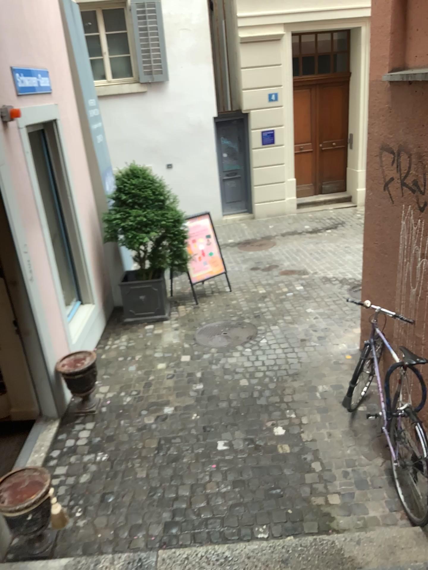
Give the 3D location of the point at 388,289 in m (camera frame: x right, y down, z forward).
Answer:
(1.35, 0.08, 3.69)

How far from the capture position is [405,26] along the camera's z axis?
3.26m

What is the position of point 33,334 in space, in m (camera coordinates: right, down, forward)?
(-1.45, 0.45, 3.86)

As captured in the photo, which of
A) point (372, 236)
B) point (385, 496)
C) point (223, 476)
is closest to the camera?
point (385, 496)

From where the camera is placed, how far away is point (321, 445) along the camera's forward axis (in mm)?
3555

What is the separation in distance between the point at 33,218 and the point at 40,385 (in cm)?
140

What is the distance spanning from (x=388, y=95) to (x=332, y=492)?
273cm

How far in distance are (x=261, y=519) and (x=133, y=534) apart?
0.79m

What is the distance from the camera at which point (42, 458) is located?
369 cm

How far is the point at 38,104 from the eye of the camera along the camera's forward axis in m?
4.26

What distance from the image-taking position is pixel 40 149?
429 centimetres

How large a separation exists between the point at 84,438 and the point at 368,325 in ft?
8.34

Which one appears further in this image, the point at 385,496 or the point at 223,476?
the point at 223,476

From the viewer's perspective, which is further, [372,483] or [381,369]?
[381,369]

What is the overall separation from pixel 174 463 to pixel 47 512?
0.97 metres

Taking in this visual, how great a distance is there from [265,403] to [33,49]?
372cm

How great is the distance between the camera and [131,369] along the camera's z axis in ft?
15.8

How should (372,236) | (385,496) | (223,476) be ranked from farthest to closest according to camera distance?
(372,236), (223,476), (385,496)

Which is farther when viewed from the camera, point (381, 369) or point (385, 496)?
point (381, 369)

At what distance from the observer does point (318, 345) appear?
191 inches

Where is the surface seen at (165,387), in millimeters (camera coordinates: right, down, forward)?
(-447, 1012, 4453)

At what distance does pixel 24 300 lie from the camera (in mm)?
3766

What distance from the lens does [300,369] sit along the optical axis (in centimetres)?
449
